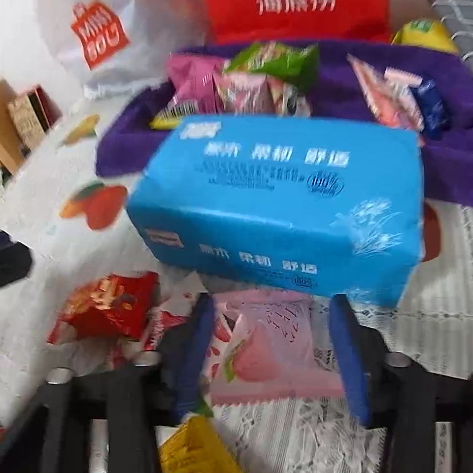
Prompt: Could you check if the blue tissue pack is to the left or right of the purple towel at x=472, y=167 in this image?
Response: Left

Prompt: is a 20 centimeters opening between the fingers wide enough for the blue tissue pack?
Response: Yes

